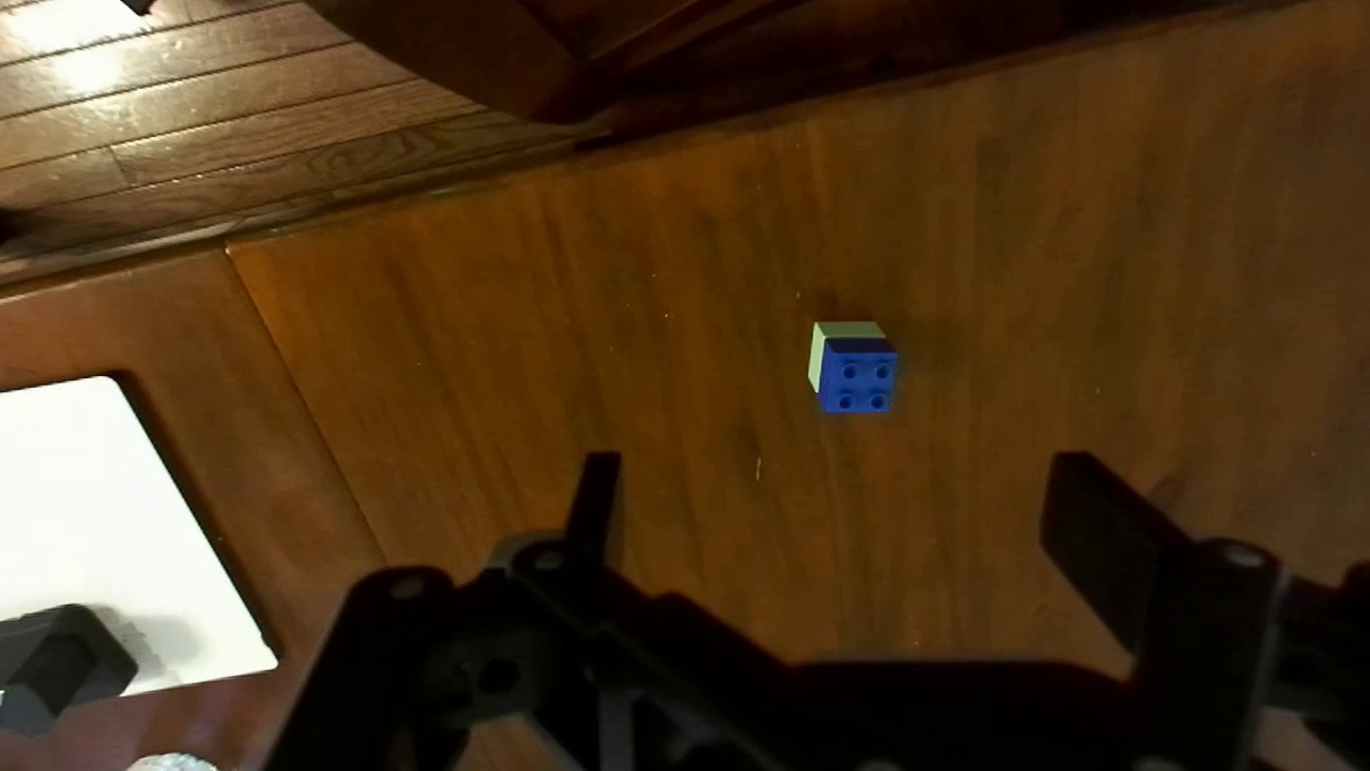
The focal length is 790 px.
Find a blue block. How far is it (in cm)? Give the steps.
Location: (855, 382)
Endpoints: (808, 367), (895, 367)
Apparent size = 895 - 808 = 87 px
True size ≈ 4.6 cm
Depth = focal length × true size / apparent size = 790 × 4.6 / 87 = 41.8 cm
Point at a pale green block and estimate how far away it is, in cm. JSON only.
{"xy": [848, 332], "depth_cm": 39.8}
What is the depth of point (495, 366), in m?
0.41
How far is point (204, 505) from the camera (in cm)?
42.6
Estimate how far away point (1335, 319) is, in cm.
44.3
